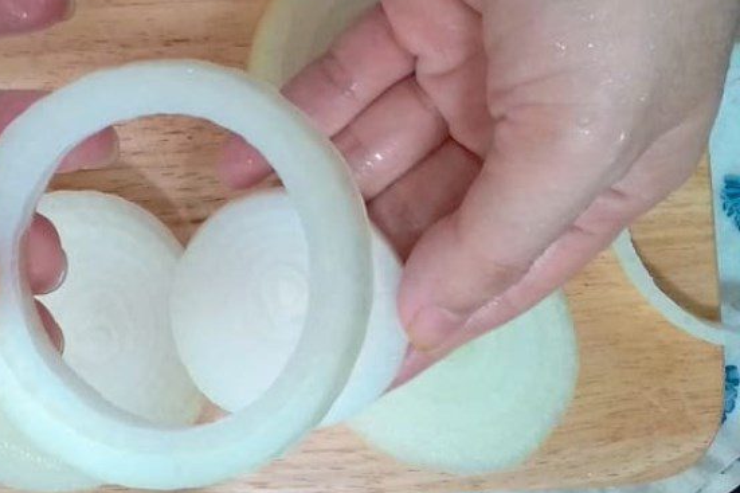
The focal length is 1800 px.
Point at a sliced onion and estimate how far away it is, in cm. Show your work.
Position in the image: (77, 400)
Edge pixels: (145, 485), (194, 62)
Size in pixels = √((194 - 145)² + (485 - 62)²) = 426 px
True size ≈ 8.5 cm
Distance from the camera = focal length · true size / size in pixels = 1800 · 8.5 / 426 = 35.9 cm
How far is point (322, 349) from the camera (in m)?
0.357
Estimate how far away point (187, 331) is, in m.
0.408
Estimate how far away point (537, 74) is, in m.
0.359
